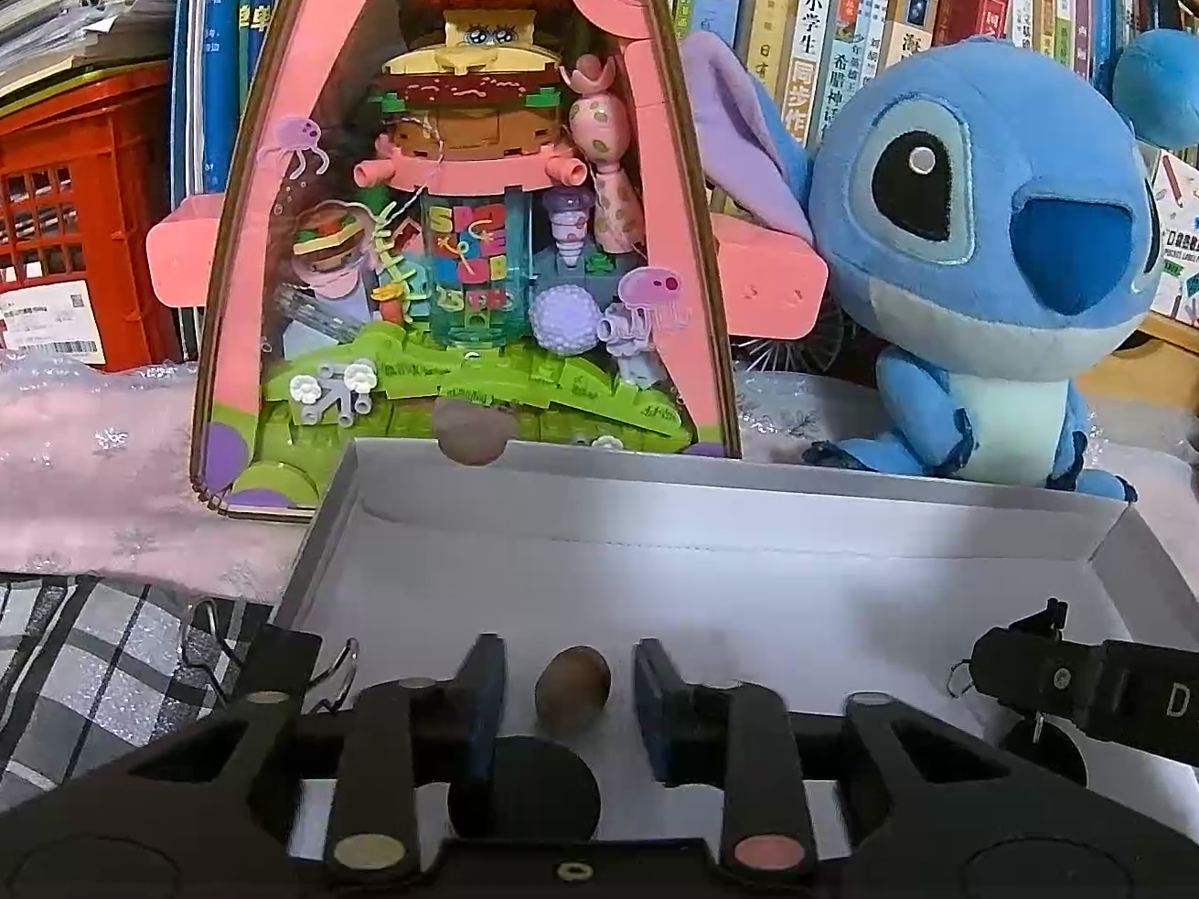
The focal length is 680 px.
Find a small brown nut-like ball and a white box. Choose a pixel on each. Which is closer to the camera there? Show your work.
Small brown nut-like ball: at (570, 695), depth ≈ 15.8 cm
White box: at (808, 583), depth ≈ 20.2 cm
Compare the depths: 15.8 < 20.2
Closer: small brown nut-like ball
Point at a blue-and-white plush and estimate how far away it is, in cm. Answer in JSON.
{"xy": [981, 216], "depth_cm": 16.4}
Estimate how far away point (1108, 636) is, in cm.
19.7
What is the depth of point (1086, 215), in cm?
15.1
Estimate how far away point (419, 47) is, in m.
0.151
